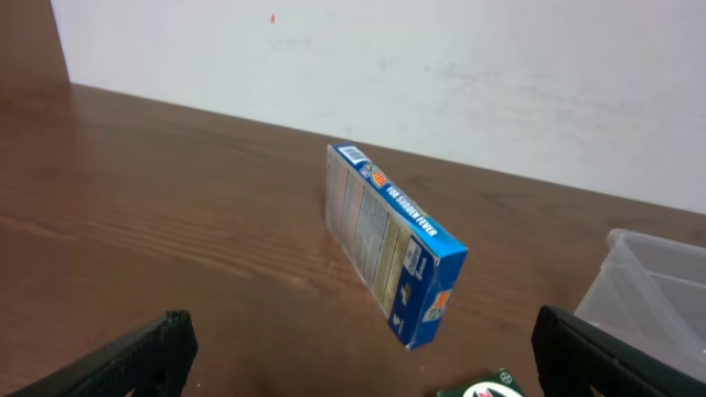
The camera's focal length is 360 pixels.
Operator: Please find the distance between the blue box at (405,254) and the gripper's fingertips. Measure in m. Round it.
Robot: Approx. 0.17 m
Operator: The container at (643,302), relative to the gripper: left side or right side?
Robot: Right
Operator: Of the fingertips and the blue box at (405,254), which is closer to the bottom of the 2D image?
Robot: The fingertips
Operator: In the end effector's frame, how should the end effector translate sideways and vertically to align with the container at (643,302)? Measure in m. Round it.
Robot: 0.20 m to the right, then 0.10 m down
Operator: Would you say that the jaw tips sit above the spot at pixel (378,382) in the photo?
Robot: Yes
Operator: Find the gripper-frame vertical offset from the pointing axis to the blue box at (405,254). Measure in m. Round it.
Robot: 0.08 m down
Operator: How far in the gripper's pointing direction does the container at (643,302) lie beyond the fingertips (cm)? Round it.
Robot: Approx. 12 cm
